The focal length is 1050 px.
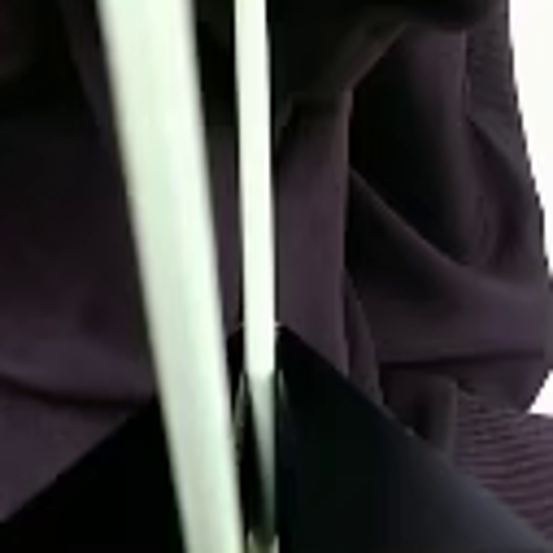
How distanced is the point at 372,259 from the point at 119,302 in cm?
7.5

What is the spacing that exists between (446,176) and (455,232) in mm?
17

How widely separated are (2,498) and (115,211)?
2.95 inches

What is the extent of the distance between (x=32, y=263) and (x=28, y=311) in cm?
1.2

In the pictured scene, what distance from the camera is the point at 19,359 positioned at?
255 mm

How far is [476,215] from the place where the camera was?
315 millimetres

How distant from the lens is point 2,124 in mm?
264

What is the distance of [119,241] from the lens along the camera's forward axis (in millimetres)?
264

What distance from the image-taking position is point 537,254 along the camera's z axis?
32.0 centimetres

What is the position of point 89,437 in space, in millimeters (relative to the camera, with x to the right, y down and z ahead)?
(-46, 40, 258)

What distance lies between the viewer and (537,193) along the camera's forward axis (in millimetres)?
331

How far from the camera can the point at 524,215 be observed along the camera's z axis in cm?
32.5

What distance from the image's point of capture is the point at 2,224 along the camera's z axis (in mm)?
265

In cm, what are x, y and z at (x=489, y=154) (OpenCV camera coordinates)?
(6.6, -3.8, 32.5)

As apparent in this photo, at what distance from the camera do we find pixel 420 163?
0.31 m

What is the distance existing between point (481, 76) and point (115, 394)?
0.523 feet

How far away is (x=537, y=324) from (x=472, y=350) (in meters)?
0.02

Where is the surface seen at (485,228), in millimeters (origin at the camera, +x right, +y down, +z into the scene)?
(63, -15, 318)
